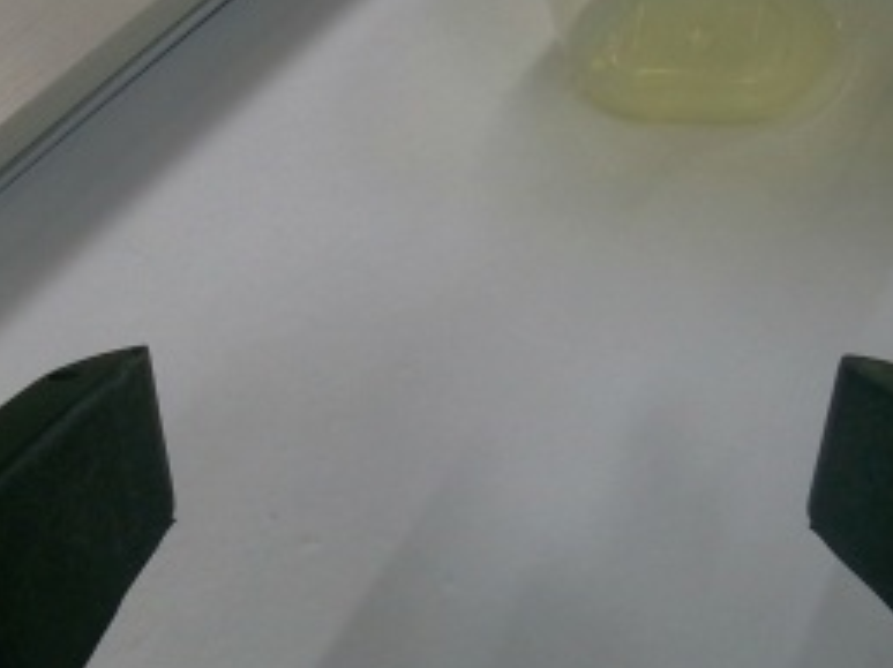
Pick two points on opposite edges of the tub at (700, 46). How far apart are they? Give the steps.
True size: about 7.0 cm
Edges: (565, 57), (835, 57)
Size in the image = 835 - 565 = 270 px
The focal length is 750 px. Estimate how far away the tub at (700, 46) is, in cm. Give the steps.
Depth = focal length * true size / size in the image = 750 * 7.0 / 270 = 19.4 cm
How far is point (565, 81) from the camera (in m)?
0.205
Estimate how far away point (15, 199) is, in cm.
21.1
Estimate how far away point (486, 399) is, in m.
0.156
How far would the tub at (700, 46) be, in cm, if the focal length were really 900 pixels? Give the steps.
Depth = focal length * true size / size in the image = 900 * 7.0 / 270 = 23.3 cm
